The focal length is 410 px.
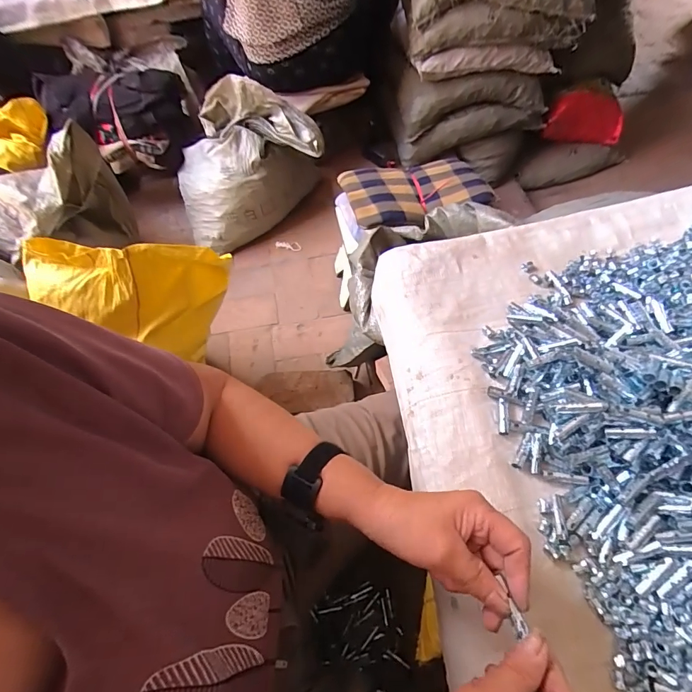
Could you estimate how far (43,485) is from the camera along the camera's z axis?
0.217 metres

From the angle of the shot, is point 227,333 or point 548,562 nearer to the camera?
point 548,562

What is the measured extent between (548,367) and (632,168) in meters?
1.618

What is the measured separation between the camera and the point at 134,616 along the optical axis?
23.9cm

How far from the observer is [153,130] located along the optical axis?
3.384ft

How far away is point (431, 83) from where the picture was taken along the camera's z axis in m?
1.211

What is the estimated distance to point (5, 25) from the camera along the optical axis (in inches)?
40.09

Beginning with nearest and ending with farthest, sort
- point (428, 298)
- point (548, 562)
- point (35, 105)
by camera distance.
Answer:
1. point (548, 562)
2. point (428, 298)
3. point (35, 105)

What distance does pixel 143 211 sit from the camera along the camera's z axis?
45.03 inches

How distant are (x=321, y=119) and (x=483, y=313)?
1243 millimetres

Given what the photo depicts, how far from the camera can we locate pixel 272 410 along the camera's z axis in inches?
16.02

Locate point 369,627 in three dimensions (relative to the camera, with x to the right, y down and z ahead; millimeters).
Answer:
(39, 466, 672)

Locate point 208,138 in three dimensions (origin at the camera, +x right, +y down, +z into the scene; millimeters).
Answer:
(-353, -532, 1042)

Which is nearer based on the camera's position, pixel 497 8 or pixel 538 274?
pixel 538 274

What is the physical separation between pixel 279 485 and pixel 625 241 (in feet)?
1.775

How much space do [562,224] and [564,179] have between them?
1.265m

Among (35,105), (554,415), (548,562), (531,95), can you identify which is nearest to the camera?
(548,562)

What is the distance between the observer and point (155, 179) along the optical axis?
1187mm

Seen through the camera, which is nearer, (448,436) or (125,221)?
(448,436)

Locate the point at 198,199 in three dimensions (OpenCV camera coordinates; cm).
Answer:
(-38.8, -38.6, 106.8)

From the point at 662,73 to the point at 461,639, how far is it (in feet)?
8.799

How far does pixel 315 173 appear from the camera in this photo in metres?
1.287

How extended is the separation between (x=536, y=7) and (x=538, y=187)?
0.635m
